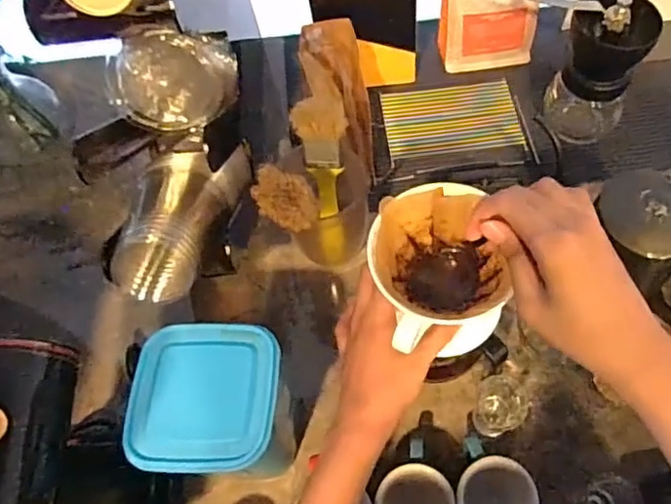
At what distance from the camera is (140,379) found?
1.378 feet

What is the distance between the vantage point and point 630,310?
310mm

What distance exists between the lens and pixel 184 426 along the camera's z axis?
40.3 cm

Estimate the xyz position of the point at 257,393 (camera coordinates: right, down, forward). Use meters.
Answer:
(-0.051, 0.097, 0.405)

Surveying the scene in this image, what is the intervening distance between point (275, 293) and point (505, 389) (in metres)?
0.251

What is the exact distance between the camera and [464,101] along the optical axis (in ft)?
2.139

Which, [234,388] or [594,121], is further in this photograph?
[594,121]

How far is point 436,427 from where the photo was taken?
0.523m

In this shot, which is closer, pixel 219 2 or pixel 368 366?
pixel 368 366

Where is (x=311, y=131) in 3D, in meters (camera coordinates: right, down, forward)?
(-0.019, -0.107, 0.502)

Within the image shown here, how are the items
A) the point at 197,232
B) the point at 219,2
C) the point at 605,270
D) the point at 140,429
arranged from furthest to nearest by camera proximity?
the point at 219,2
the point at 197,232
the point at 140,429
the point at 605,270

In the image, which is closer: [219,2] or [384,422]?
[384,422]

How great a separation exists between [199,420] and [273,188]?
6.94 inches

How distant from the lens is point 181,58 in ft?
1.764

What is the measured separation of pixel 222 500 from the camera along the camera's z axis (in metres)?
0.522

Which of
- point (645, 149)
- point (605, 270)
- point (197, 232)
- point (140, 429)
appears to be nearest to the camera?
point (605, 270)

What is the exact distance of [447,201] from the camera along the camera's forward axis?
434 mm

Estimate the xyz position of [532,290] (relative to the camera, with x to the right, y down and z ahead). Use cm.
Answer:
(12.1, 2.4, 33.3)

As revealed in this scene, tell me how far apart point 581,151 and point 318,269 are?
33.8 cm

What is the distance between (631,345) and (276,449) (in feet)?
1.092

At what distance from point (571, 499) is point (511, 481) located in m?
0.087

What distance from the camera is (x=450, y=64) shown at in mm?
702

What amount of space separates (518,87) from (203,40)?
38.6 cm
